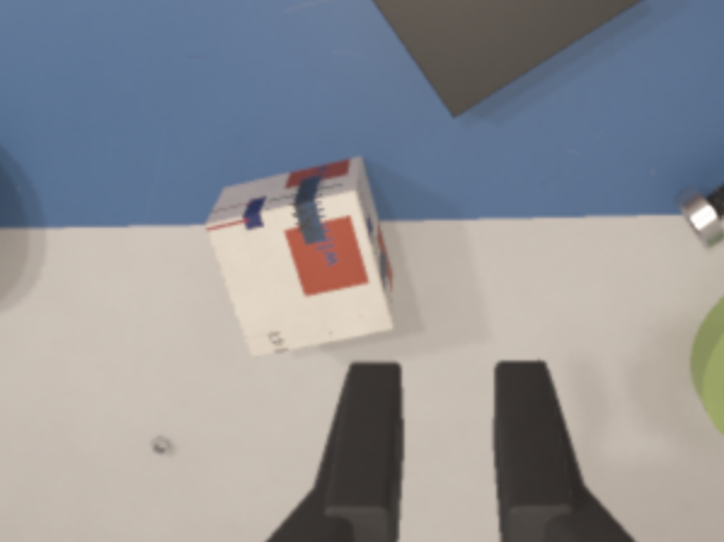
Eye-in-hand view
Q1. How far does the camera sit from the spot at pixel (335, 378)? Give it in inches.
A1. 18.0 in

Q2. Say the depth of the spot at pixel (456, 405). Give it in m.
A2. 0.461 m

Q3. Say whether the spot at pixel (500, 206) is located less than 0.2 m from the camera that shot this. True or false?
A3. False

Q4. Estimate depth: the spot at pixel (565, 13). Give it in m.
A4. 0.350 m

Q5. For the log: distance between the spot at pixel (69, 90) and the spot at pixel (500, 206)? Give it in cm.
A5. 21.1 cm

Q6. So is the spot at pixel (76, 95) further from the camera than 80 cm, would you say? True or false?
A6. False

